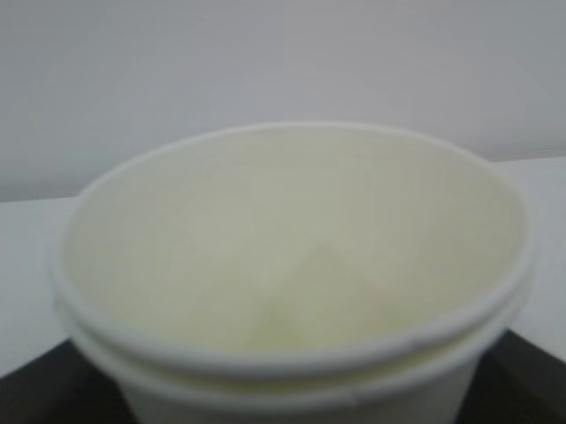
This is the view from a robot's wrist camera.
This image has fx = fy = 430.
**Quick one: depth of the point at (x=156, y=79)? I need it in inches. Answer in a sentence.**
Measured from the camera, the point at (x=156, y=79) is 9.9 inches away.

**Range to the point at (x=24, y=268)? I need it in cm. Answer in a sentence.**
The range from the camera to the point at (x=24, y=268) is 19.4 centimeters.

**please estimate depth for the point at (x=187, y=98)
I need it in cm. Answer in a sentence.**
The point at (x=187, y=98) has a depth from the camera of 25.9 centimeters.

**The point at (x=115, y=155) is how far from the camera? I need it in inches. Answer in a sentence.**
The estimated depth of the point at (x=115, y=155) from the camera is 10.8 inches.

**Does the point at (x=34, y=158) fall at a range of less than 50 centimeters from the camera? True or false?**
True

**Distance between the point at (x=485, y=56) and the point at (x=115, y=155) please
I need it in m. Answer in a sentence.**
The Euclidean distance from the point at (x=485, y=56) to the point at (x=115, y=155) measures 0.232 meters.

